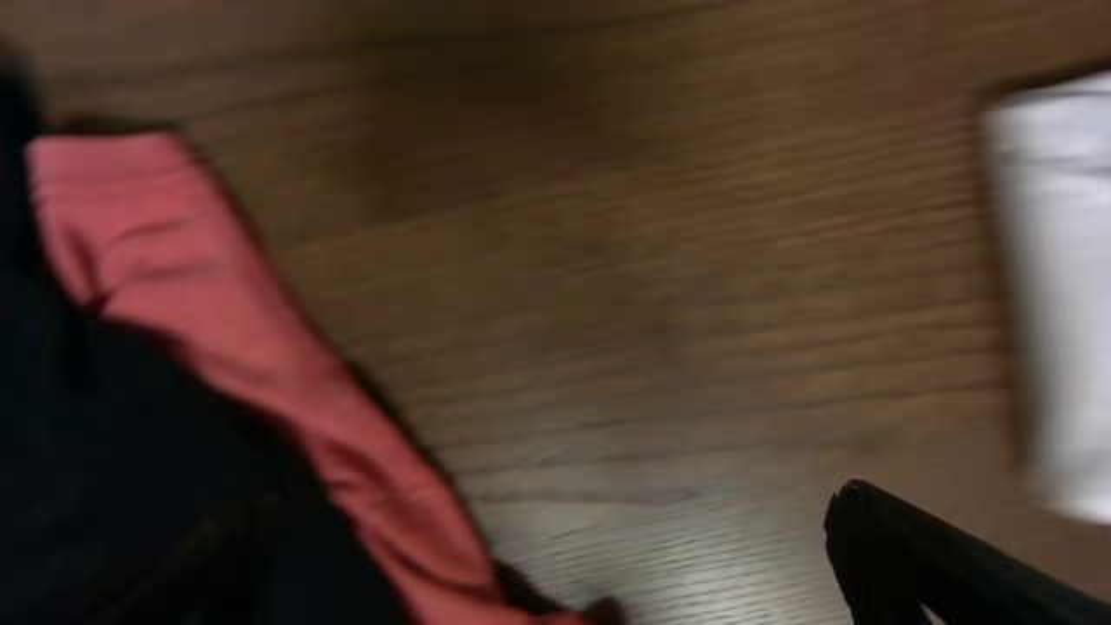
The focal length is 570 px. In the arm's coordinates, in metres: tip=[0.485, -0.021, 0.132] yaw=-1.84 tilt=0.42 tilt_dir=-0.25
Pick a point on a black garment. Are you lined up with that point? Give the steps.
Black garment: at (110, 440)
Going straight down, the gripper lands at: (558, 382)
Error right in the picture ≈ -0.177 m
Error up in the picture ≈ -0.024 m
Picture right, in the arm's axes = (cos(yaw), sin(yaw)) = (cos(-1.84), sin(-1.84)) = (-0.266, -0.964)
Picture up, in the arm's axes = (-sin(yaw), cos(yaw)) = (0.964, -0.266)
Move = error right · picture right + error up · picture up = -0.177 · (-0.266, -0.964) + (-0.024) · (0.964, -0.266) = (0.024, 0.177) m
New position = tip + move = (0.485, -0.021) + (0.024, 0.177) = (0.509, 0.156) m
Length of the move = √(0.024² + 0.177²) = 0.179 m
Lined up (within 0.02 m)? 0.179 ≥ 0.02, so no
